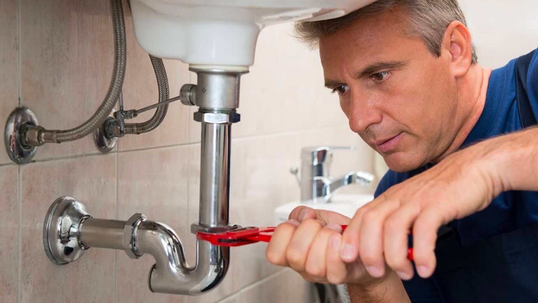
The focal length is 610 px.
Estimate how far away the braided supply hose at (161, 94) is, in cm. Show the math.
Endpoints: (161, 59), (135, 134)
True span ≈ 12.0 cm
Span in the image = √((161 - 135)² + (134 - 59)²) = 79 px
Distance from the camera = focal length · true span / span in the image = 610 · 12.0 / 79 = 92.7 cm
